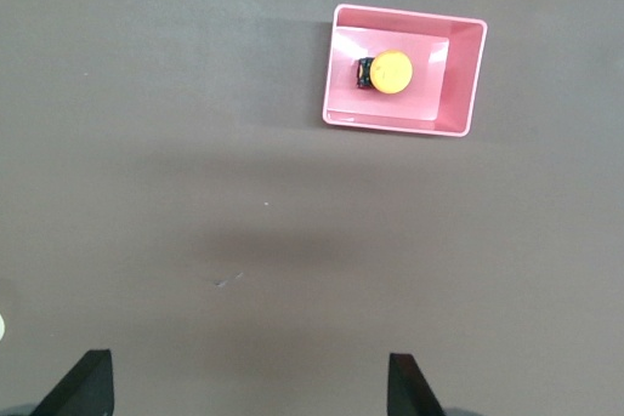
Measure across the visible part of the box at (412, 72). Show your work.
Physical size ≈ 15.2 cm
Endpoints: (326, 63), (476, 79)
Apparent size = sqrt((476 - 326)^2 + (79 - 63)^2) = 151 px
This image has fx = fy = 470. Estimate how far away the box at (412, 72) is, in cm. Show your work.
Distance = focal length * physical size / apparent size = 470 * 15.2 / 151 = 47.3 cm
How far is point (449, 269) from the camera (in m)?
0.565
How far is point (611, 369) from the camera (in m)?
0.607
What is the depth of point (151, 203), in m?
0.530
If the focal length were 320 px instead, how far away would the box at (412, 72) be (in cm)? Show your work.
Distance = focal length * physical size / apparent size = 320 * 15.2 / 151 = 32.2 cm
